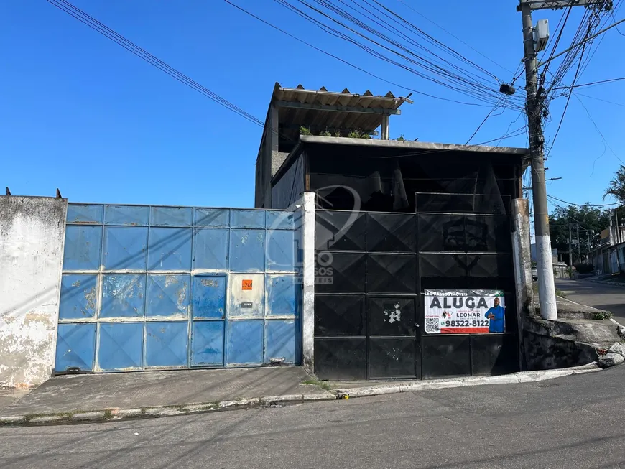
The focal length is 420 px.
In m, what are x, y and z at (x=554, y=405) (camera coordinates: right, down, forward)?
(3.48, 2.46, 6.03)

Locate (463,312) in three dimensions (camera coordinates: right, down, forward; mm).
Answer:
(3781, 1967, 10539)

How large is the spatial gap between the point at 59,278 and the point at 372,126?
46.8 feet

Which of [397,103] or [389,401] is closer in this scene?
[389,401]

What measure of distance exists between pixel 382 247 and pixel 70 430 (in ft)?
23.7

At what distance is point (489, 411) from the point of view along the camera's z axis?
5.95m

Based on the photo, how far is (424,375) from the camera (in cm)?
1015

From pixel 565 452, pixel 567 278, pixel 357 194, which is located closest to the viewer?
pixel 565 452

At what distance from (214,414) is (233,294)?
3402 millimetres

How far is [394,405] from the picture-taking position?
21.5ft

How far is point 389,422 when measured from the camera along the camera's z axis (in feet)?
18.2

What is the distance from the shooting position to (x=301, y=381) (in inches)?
331

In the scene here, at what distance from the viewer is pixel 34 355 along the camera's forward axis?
857 cm

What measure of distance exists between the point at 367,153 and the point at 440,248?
3081 mm

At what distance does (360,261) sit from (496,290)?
3.69 metres

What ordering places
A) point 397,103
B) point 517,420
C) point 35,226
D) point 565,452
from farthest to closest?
1. point 397,103
2. point 35,226
3. point 517,420
4. point 565,452

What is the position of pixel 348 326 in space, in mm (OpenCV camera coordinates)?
(845, 2185, 9969)

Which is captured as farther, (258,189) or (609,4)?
(258,189)

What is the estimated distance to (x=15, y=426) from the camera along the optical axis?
6.19 metres

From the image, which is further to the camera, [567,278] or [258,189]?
[567,278]

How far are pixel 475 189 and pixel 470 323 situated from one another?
358cm

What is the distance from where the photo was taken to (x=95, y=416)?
6.45 meters

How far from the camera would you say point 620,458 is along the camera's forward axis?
13.2ft
